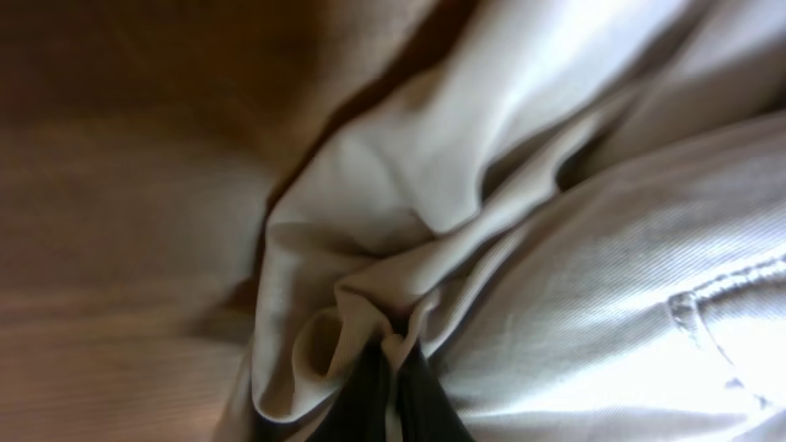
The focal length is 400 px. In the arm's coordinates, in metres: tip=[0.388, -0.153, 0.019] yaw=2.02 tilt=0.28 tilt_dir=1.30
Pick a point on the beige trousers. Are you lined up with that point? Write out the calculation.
Beige trousers: at (590, 247)
Where the gripper would land: (372, 286)
Offset right in the picture: about 0.053 m
Offset up in the picture: about 0.020 m
Picture right, in the arm's axes = (cos(yaw), sin(yaw)) = (cos(2.02), sin(2.02)) = (-0.434, 0.901)
Picture up, in the arm's axes = (-sin(yaw), cos(yaw)) = (-0.901, -0.434)
Move = offset right * picture right + offset up * picture up = 0.053 * (-0.434, 0.901) + 0.020 * (-0.901, -0.434) = (-0.041, 0.039) m
Goal = tip + move = (0.388, -0.153) + (-0.041, 0.039) = (0.347, -0.114) m
Length of the move = sqrt((-0.041)^2 + 0.039^2) = 0.057 m
Lined up (within 0.02 m)? 0.057 >= 0.02, so no
